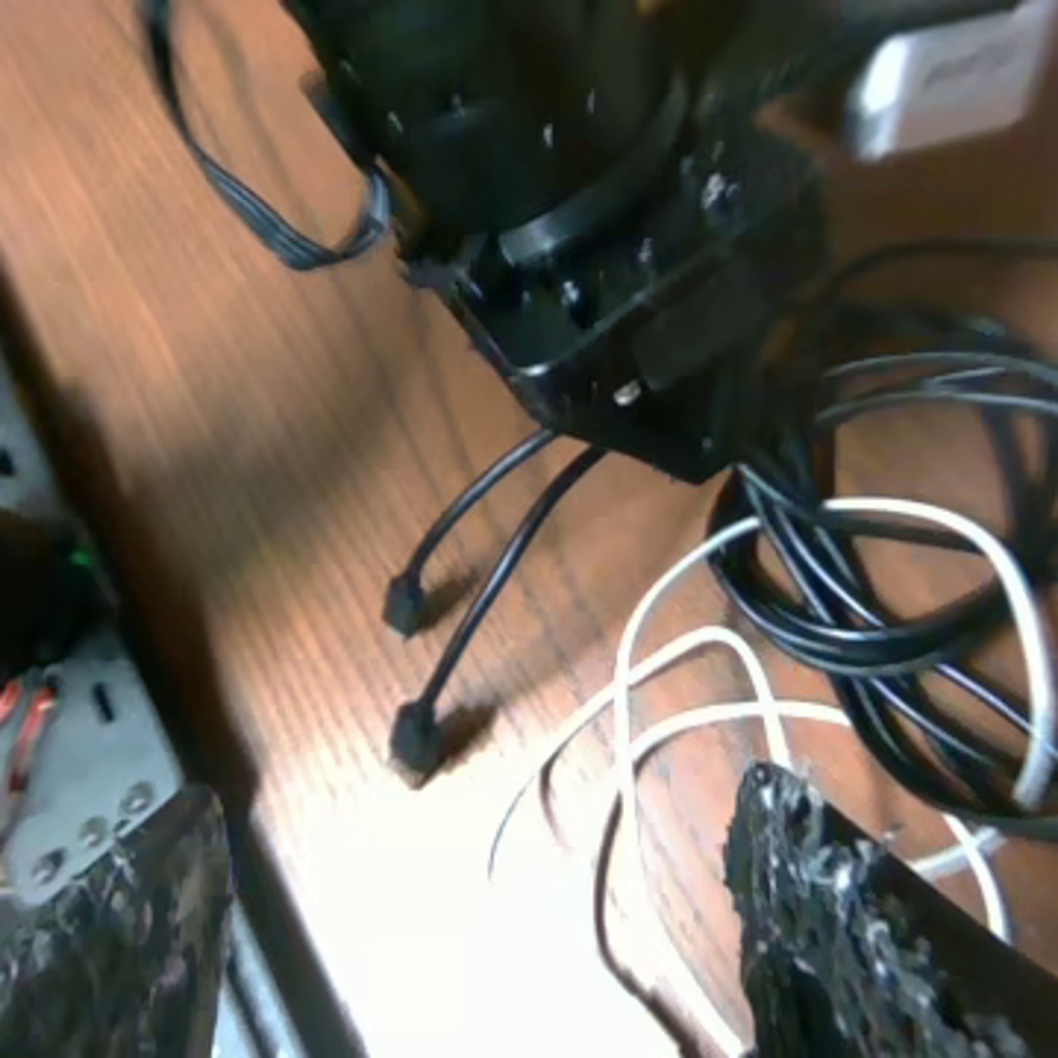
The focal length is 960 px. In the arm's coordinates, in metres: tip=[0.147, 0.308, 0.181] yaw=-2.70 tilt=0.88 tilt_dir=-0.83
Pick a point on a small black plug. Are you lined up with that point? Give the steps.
Small black plug: pixel (415, 745)
Where the gripper would land, going straight down: (692, 913)
Gap right in the picture ≈ -0.075 m
Gap up in the picture ≈ 0.047 m
Picture right, in the arm's axes = (cos(yaw), sin(yaw)) = (cos(-2.70), sin(-2.70)) = (-0.904, -0.427)
Picture up, in the arm's axes = (-sin(yaw), cos(yaw)) = (0.427, -0.904)
Move = gap right · picture right + gap up · picture up = -0.075 · (-0.904, -0.427) + 0.047 · (0.427, -0.904) = (0.088, -0.010) m
Target = tip + move = (0.147, 0.308) + (0.088, -0.010) = (0.235, 0.298) m
Distance to move = √(0.088² + (-0.010)²) = 0.089 m
Lined up (within 0.02 m)? 0.089 ≥ 0.02, so no
